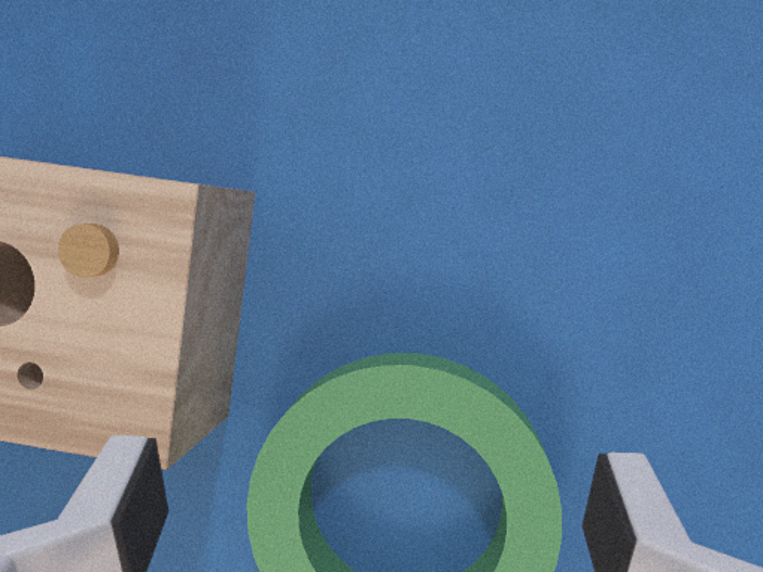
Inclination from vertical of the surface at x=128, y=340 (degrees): 90°
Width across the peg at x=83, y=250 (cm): 1.6 cm
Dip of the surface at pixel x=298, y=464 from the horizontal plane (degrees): 0°
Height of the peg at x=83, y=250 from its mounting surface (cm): 0.6 cm
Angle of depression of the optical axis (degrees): 82°
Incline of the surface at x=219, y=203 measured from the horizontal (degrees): 90°
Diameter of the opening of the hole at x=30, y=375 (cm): 0.9 cm
